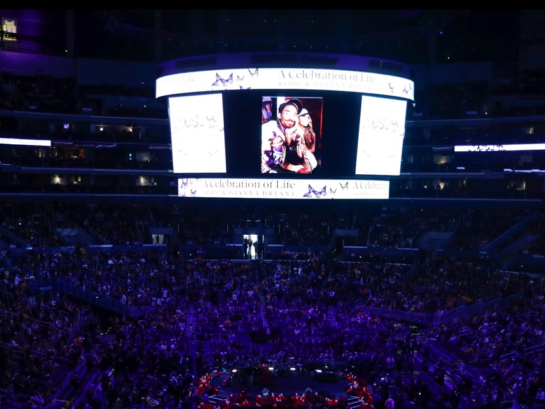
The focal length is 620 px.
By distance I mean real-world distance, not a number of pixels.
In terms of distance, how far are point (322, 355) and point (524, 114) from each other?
23.4 metres

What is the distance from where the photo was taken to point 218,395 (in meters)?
19.4

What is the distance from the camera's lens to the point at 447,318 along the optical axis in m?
26.8

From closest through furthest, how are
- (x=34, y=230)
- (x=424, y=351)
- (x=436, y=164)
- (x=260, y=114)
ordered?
1. (x=424, y=351)
2. (x=260, y=114)
3. (x=34, y=230)
4. (x=436, y=164)

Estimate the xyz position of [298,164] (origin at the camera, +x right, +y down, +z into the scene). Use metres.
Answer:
(1.19, -1.81, 28.35)

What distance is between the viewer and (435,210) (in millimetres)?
40318

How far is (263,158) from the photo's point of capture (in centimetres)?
2839

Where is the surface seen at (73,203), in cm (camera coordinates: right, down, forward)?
(-1291, -4, 3990)

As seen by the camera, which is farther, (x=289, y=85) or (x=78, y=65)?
(x=78, y=65)

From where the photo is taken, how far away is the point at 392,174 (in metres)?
30.3

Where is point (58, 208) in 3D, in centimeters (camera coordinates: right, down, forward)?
(-1354, 24, 3882)

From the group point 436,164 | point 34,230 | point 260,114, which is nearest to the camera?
point 260,114

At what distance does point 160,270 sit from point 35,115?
15253 mm

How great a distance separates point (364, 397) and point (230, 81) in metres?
14.8

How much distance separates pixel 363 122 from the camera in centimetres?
2884

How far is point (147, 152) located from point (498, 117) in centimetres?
2417

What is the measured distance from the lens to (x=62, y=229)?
36.2 metres

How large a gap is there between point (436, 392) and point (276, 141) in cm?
1302

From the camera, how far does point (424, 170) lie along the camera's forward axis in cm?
4096

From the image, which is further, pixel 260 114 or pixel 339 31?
pixel 339 31

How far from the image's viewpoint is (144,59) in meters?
46.4

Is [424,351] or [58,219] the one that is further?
[58,219]

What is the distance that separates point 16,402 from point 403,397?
36.2 feet
